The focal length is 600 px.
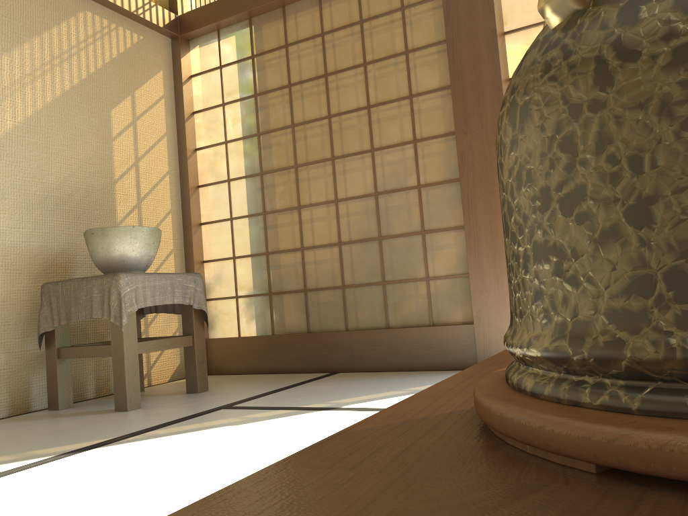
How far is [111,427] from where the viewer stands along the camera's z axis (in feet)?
7.14

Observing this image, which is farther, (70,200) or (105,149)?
(105,149)

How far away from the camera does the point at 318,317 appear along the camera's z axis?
11.5ft

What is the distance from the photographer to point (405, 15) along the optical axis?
10.8 ft

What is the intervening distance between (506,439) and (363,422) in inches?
2.7

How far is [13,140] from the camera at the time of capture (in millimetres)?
2895

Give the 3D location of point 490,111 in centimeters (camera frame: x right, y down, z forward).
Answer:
(73, -73, 296)

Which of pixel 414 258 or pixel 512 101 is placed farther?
pixel 414 258

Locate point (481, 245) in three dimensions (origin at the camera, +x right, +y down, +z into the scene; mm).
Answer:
(683, -62, 2961)

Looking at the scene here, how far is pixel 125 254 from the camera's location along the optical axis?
277 cm

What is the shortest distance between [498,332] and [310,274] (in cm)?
117

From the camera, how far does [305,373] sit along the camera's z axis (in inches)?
132

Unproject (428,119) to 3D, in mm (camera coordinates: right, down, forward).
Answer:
(454, -747, 3207)

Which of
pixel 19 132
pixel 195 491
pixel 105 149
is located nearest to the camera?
pixel 195 491

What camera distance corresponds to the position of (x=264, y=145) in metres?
3.71

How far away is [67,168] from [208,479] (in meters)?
2.32

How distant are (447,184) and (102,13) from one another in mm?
2236

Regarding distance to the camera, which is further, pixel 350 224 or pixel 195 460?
pixel 350 224

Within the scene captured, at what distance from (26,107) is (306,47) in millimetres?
1575

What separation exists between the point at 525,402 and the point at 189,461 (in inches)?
61.0

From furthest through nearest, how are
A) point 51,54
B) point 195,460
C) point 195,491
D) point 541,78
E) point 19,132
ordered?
1. point 51,54
2. point 19,132
3. point 195,460
4. point 195,491
5. point 541,78

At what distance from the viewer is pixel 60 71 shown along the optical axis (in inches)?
125

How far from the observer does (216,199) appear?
3873 millimetres
